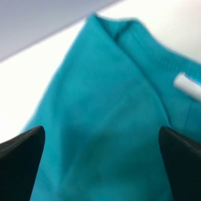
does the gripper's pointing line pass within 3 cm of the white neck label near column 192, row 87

Nope.

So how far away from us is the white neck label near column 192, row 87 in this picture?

~15.0 cm.

